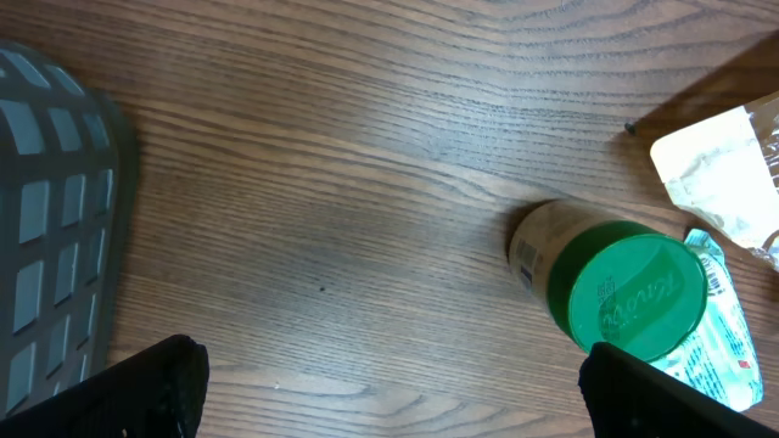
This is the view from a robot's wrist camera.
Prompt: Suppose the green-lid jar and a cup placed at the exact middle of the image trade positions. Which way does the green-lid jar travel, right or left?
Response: left

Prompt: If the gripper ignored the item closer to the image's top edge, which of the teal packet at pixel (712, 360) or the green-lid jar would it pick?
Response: the teal packet

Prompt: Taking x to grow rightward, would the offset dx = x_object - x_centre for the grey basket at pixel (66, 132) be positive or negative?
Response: negative

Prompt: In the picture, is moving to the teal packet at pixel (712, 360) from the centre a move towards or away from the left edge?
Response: away from

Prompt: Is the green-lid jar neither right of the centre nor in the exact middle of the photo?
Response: no

